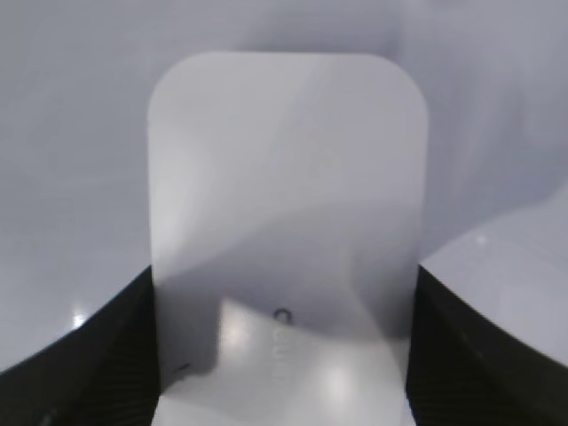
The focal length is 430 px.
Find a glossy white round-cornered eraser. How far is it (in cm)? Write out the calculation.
Position in the image: (284, 196)
Edges: (151, 239), (420, 239)
Apparent span = 420 − 151 = 269 px
Physical span ≈ 6.2 cm
Depth = focal length × physical span / apparent span = 430 × 6.2 / 269 = 9.9 cm
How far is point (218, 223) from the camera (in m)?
0.099
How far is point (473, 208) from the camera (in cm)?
14.1
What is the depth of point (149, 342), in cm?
9.7
